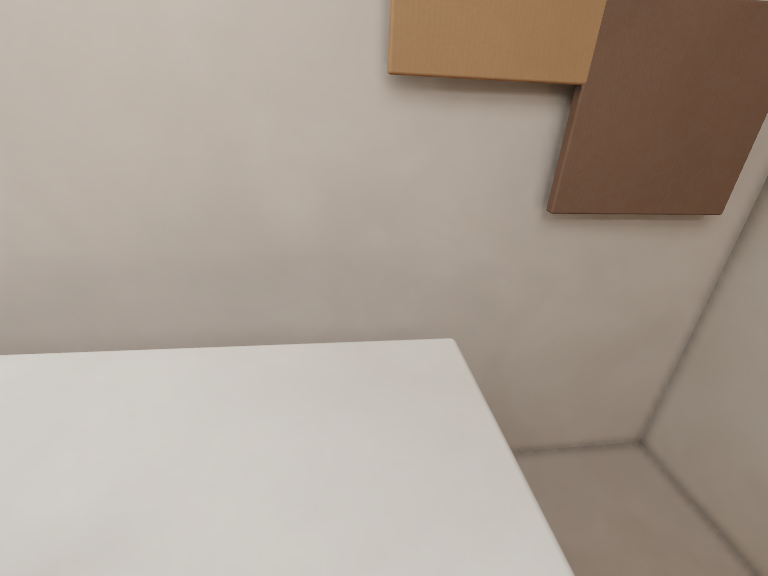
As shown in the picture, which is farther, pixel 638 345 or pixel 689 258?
pixel 638 345

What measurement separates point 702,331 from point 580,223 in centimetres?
61.6

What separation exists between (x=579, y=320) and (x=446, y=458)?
0.86 m

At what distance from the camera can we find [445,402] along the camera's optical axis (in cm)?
60.8

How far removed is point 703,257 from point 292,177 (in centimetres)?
119.2

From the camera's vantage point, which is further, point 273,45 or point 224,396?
point 273,45

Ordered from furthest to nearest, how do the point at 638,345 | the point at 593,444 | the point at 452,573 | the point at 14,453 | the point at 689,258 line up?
the point at 593,444 → the point at 638,345 → the point at 689,258 → the point at 14,453 → the point at 452,573

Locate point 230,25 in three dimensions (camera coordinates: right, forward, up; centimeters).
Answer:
(-29.6, 74.9, 50.6)

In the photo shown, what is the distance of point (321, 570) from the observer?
1.275ft

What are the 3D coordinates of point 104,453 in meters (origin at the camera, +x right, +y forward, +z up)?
(-0.359, 0.498, -0.212)

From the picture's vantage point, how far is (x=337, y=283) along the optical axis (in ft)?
3.38

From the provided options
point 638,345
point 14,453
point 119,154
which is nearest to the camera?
point 14,453

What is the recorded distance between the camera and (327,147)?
87.2 cm

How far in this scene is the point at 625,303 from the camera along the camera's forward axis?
118.7 cm

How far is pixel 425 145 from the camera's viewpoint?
0.90 m

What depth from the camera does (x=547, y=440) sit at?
1.43m

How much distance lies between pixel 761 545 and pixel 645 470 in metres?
0.34

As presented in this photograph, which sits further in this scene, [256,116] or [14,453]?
[256,116]

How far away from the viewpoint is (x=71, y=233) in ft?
2.90

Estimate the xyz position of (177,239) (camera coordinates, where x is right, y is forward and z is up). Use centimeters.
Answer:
(-49.1, 92.2, 11.5)

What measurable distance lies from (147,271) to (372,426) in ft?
2.38

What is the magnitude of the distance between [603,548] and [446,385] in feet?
3.13

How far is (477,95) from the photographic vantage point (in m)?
0.86
